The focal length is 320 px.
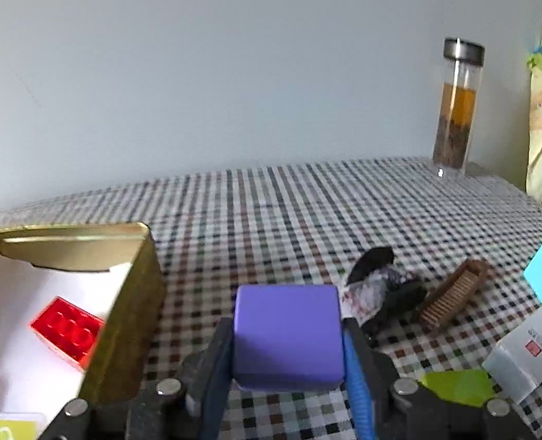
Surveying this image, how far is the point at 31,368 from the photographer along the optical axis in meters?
0.14

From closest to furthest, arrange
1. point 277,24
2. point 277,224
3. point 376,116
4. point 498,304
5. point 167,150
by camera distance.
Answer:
1. point 498,304
2. point 277,224
3. point 277,24
4. point 167,150
5. point 376,116

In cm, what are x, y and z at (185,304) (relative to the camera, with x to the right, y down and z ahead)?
(-6.1, 5.8, 21.2)

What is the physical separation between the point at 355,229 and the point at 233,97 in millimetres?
230

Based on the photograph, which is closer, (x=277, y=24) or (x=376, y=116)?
(x=277, y=24)

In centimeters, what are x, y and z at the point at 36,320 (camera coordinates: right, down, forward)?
(-15.1, 6.0, 15.3)

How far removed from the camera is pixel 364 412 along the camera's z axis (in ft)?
0.23

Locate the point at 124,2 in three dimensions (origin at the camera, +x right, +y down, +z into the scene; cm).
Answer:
(-18.3, -27.1, 29.1)

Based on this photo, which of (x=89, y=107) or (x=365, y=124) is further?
(x=365, y=124)

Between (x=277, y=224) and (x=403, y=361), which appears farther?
(x=277, y=224)

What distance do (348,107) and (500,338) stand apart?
354mm

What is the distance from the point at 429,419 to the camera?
0.06m

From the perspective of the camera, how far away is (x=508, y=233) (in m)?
0.29

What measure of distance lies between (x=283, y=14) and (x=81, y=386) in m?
0.42

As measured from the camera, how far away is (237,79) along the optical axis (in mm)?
375

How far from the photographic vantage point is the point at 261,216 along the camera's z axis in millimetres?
317

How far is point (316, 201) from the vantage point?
1.138 ft

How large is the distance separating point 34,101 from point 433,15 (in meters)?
0.58

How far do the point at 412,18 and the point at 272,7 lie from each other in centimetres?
20.7

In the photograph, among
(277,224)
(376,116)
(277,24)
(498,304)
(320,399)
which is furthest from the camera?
(376,116)

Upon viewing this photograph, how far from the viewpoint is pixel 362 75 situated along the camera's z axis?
1.311 feet

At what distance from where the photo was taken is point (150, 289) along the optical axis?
0.19 meters

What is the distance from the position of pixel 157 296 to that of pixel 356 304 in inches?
5.10
